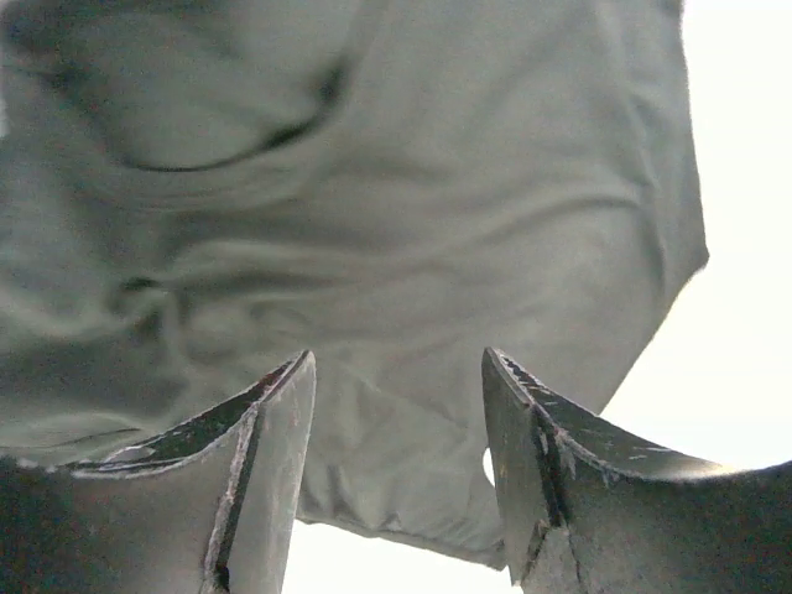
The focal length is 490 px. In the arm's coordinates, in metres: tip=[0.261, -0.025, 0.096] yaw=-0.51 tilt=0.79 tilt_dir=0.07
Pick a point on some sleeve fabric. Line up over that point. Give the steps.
Sleeve fabric: at (408, 223)
Going straight down, the gripper lands at: (277, 279)
Gap right in the image: about 0.074 m
Gap up in the image: about 0.008 m
Image right, in the arm's axes = (cos(yaw), sin(yaw)) = (cos(-0.51), sin(-0.51)) = (0.873, -0.488)
Image up, in the arm's axes = (-sin(yaw), cos(yaw)) = (0.488, 0.873)
Move = gap right * image right + gap up * image up = 0.074 * (0.873, -0.488) + 0.008 * (0.488, 0.873) = (0.069, -0.029) m
Goal = tip + move = (0.261, -0.025) + (0.069, -0.029) = (0.330, -0.054) m
Length of the move = sqrt(0.069^2 + (-0.029)^2) = 0.075 m
Lined up before the move (within 0.02 m)? 0.075 >= 0.02, so no
